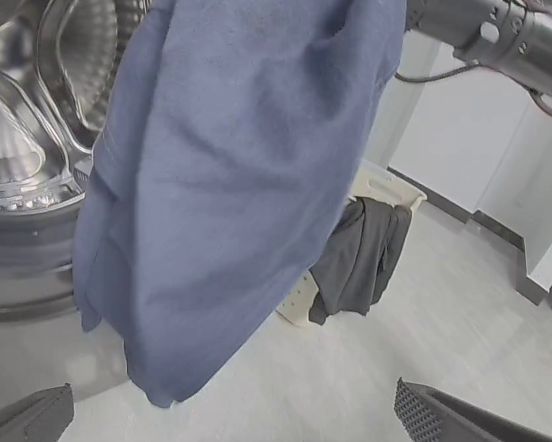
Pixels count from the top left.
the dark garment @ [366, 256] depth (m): 0.64
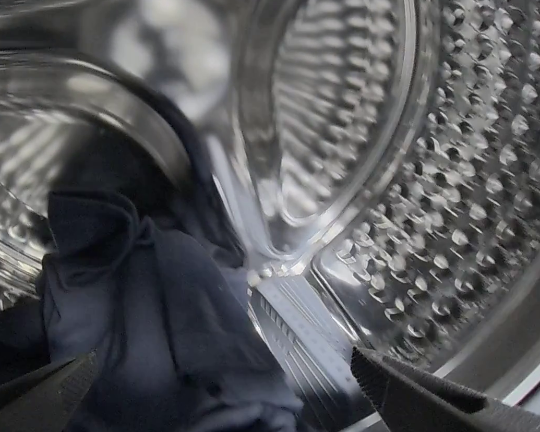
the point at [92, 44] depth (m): 0.13
